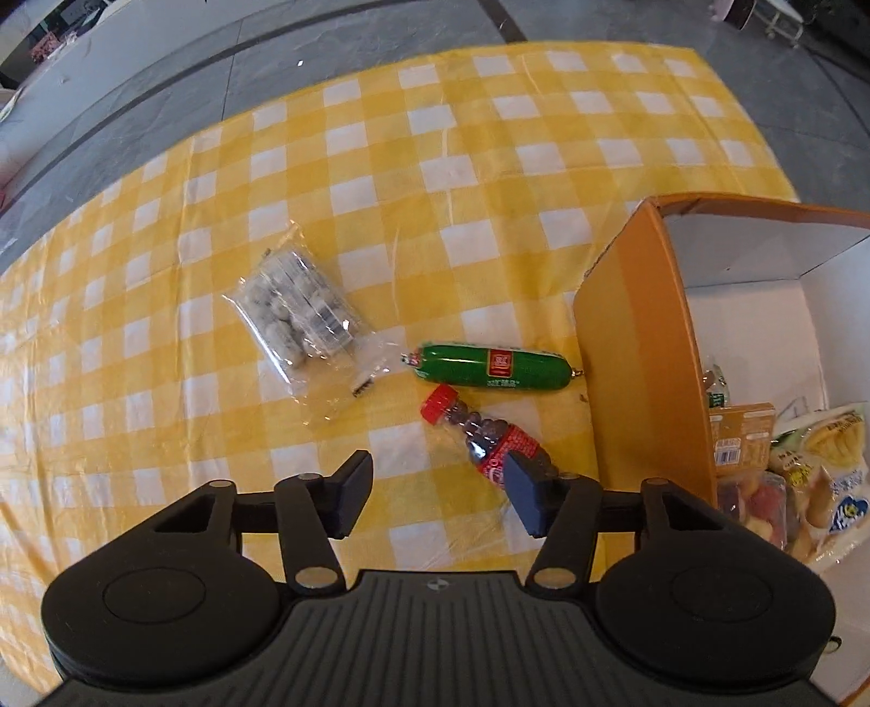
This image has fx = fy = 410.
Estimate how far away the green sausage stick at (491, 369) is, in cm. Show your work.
Physical size ≈ 1.9 cm
Edge pixels: (490, 386), (493, 348)
Apparent size = √((493 - 490)² + (386 - 348)²) = 38 px
Depth = focal length × physical size / apparent size = 410 × 1.9 / 38 = 20.5 cm
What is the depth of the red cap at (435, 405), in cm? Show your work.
Physical size ≈ 2.1 cm
Edge pixels: (424, 419), (451, 387)
Apparent size = √((451 - 424)² + (419 - 387)²) = 42 px
Depth = focal length × physical size / apparent size = 410 × 2.1 / 42 = 20.5 cm
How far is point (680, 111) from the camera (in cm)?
23.8
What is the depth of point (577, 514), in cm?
8.2
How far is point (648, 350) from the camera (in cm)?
13.3
